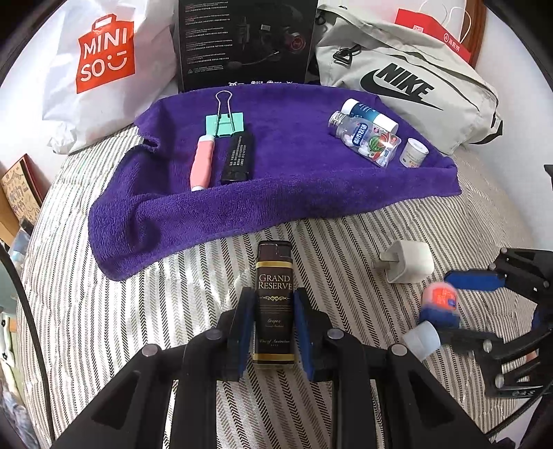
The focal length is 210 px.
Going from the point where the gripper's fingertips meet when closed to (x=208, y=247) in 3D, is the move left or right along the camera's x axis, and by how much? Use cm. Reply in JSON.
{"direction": "left", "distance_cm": 4.5}

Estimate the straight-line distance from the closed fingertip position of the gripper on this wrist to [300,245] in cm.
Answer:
4.1

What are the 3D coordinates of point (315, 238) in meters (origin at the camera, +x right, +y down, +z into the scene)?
(0.030, -0.001, 0.154)

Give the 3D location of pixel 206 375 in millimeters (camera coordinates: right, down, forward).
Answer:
(-22, 45, 57)

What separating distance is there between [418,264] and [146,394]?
15.8 centimetres

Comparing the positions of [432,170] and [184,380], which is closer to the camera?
[184,380]

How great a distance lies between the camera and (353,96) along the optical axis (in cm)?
26.7

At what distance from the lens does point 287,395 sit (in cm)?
9.6

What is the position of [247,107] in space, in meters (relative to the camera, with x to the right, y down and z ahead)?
(-0.035, -0.175, 0.242)

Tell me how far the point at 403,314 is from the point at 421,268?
3.5 cm

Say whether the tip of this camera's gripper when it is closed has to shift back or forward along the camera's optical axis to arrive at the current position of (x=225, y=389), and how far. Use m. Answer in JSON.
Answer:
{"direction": "back", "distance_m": 0.035}

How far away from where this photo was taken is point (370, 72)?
0.785ft

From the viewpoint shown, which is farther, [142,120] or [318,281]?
[142,120]

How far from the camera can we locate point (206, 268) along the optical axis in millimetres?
134

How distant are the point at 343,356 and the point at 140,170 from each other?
0.17 m

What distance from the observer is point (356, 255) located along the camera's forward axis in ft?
0.49

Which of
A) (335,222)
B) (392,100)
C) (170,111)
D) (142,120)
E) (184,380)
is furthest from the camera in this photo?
(392,100)

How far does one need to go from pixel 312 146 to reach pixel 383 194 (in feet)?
0.30

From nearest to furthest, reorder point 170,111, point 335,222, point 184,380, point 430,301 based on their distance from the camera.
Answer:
point 184,380 < point 430,301 < point 335,222 < point 170,111

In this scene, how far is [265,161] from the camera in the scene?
187 mm

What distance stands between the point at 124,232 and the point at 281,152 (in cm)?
15.7

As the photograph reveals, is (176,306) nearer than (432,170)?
Yes

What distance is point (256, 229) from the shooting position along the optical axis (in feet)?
0.49

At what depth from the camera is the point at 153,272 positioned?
0.427 ft

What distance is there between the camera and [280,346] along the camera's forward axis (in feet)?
0.35

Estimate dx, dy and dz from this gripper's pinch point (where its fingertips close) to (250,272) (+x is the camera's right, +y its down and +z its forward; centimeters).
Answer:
(-1.5, -1.3, 0.6)

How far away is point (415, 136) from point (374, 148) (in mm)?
103
